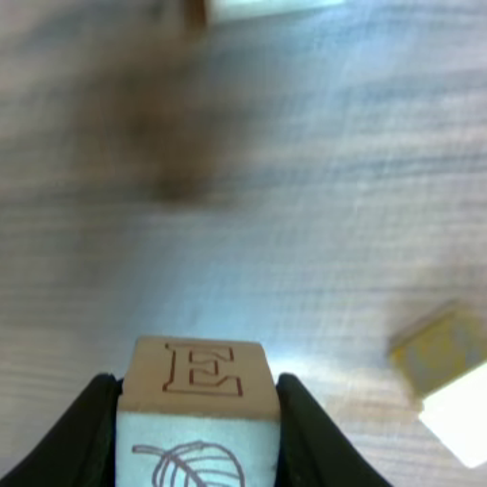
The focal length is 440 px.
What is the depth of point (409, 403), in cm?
17.1
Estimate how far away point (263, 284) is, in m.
0.154
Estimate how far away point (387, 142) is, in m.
0.133
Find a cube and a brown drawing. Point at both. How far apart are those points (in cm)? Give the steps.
Cube: pixel (198, 424), depth: about 7.7 cm
Brown drawing: pixel (200, 464), depth: about 7.9 cm
Gap across the image: about 0.8 cm
Depth gap = 7.9 - 7.7 = 0.2 cm
Total distance = sqrt(gap across the image^2 + depth gap^2) = sqrt(0.8^2 + 0.2^2) = 0.8 cm
